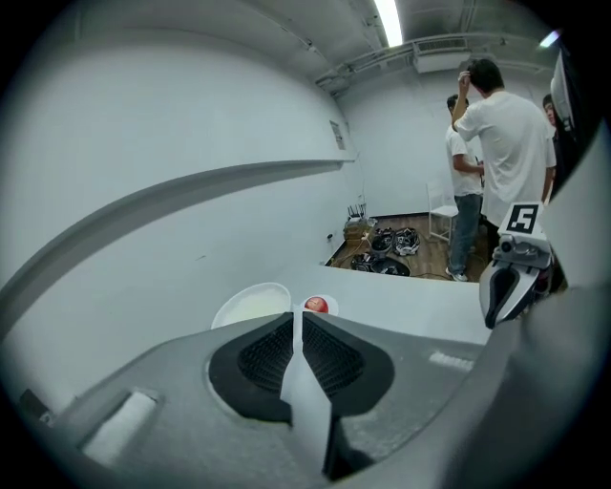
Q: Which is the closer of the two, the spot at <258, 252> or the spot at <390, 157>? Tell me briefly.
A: Going with the spot at <258, 252>.
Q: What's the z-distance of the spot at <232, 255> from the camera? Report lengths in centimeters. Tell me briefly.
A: Around 106.5 cm.
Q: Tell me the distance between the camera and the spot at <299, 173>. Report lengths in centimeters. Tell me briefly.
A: About 167.0 cm from the camera.
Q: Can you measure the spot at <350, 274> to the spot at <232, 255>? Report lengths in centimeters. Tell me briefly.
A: Best guess: 88.6 cm.
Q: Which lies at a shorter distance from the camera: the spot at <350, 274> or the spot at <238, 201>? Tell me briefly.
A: That would be the spot at <350, 274>.
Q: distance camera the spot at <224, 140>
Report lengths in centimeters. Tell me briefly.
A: Looks like 84.4 cm.
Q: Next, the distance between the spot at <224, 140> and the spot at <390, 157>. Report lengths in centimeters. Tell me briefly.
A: About 311.4 cm.
